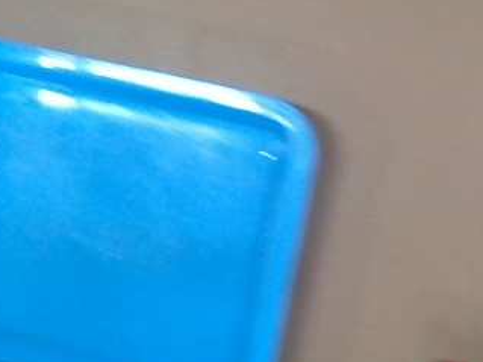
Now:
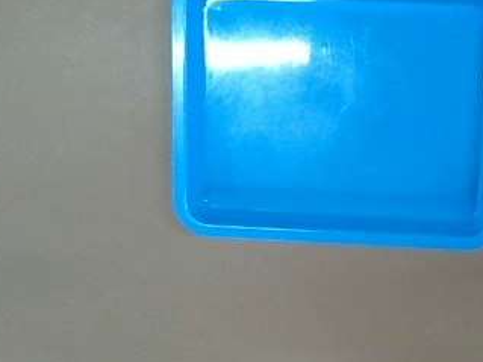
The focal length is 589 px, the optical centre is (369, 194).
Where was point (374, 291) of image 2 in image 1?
out of view
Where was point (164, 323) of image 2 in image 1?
out of view
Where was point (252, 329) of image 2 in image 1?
out of view
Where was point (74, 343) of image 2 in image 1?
out of view
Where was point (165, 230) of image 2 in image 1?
out of view
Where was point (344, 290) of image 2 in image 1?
out of view
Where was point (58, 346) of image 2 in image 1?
out of view
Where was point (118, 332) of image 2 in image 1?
out of view
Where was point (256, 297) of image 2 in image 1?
out of view
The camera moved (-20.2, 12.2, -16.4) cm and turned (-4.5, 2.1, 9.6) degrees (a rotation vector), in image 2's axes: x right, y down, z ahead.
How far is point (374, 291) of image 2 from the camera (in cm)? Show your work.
Same point in image 1: out of view, so can't triangulate
Depth ~ 62.7 cm
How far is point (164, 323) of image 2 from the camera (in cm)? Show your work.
Same point in image 1: out of view, so can't triangulate
Depth ~ 63.7 cm
